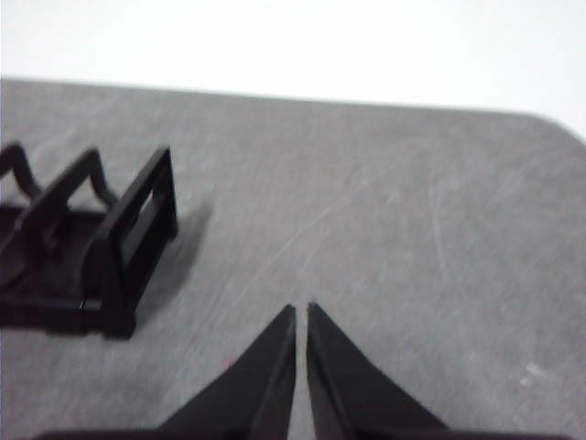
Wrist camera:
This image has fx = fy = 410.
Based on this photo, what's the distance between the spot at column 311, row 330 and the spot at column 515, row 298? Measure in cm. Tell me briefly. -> 27.2 cm or so.
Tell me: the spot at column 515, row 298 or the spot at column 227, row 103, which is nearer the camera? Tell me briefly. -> The spot at column 515, row 298 is closer to the camera.
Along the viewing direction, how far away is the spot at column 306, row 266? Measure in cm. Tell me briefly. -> 33.3 cm from the camera.
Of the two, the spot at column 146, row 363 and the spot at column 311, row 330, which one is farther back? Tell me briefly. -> I think the spot at column 146, row 363.
